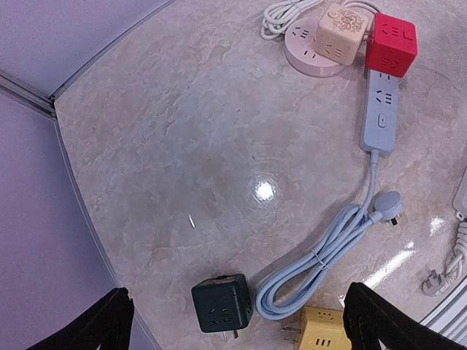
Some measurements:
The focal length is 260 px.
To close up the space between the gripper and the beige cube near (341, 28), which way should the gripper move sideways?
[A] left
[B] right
B
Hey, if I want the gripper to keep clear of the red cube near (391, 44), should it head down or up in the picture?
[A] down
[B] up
A
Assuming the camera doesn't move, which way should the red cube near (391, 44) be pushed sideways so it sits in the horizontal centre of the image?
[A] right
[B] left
B
